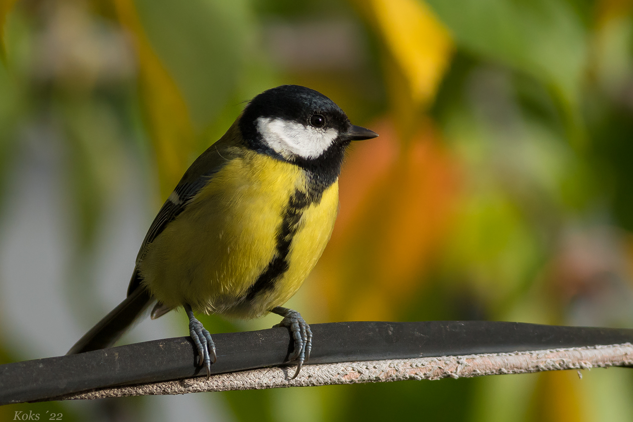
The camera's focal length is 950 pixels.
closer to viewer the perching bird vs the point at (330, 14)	the perching bird
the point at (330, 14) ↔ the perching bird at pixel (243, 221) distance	0.14 m
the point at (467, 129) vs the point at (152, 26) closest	the point at (152, 26)
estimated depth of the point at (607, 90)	0.38 m
